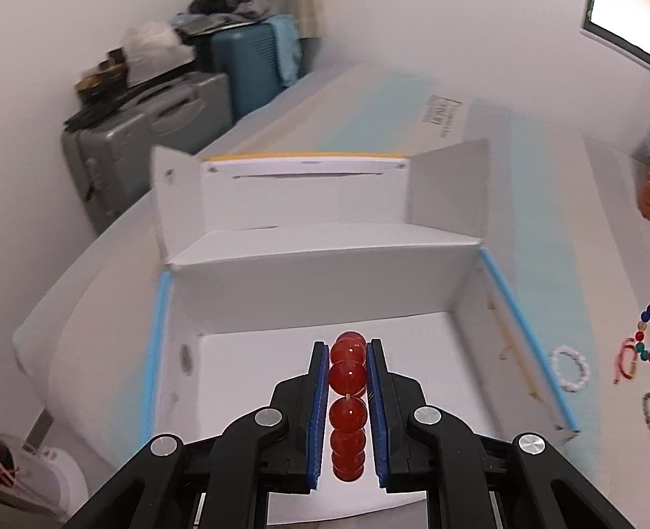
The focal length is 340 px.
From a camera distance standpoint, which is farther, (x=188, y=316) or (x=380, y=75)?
(x=380, y=75)

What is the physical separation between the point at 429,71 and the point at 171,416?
1.281 meters

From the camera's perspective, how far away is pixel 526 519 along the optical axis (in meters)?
0.043

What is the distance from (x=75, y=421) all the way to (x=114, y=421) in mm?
76

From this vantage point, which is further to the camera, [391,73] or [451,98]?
[391,73]

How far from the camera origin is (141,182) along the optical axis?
68.6 centimetres

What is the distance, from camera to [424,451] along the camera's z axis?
0.066 m

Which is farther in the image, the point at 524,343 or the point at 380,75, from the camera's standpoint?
the point at 380,75

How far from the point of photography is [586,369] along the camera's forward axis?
1.134 ft

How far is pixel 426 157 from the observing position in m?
0.485

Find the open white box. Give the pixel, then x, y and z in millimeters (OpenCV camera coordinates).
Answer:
(459, 275), at (158, 12, 378)

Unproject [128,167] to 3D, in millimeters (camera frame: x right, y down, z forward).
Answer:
(-434, -214, 635)

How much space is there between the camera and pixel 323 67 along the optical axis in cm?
117.1

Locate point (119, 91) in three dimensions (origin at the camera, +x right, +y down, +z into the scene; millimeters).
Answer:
(-497, -413, 627)

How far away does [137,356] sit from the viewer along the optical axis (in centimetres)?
36.3

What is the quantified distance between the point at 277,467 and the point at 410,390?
0.042 m

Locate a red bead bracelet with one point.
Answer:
(348, 407)

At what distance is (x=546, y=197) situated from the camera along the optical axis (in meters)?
0.668

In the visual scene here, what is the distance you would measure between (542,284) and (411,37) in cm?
101.4
